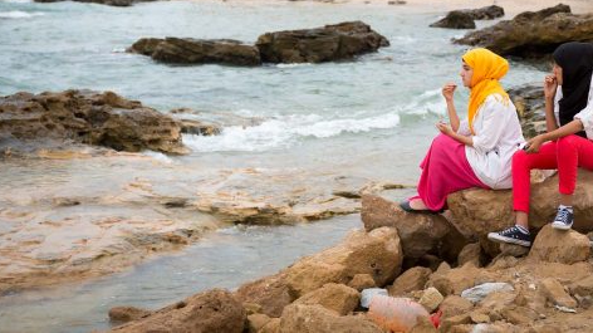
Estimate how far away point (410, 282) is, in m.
4.777
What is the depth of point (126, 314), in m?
5.070
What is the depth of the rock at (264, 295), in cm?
489.8
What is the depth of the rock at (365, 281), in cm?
471.5
